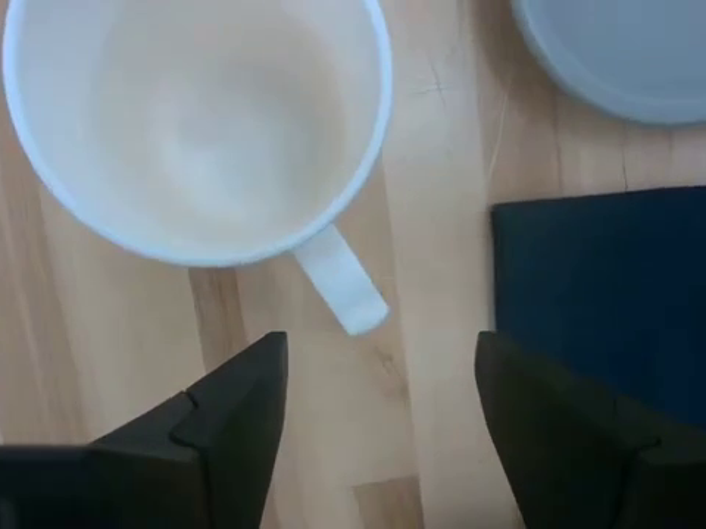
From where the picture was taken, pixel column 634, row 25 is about 20.8 centimetres away.
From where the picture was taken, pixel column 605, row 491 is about 6.4 centimetres away.
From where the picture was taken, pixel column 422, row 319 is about 21.2 centimetres away.
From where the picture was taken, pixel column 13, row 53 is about 9.7 centimetres away.
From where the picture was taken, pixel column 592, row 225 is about 20.9 centimetres away.
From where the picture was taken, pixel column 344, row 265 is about 12.8 centimetres away.
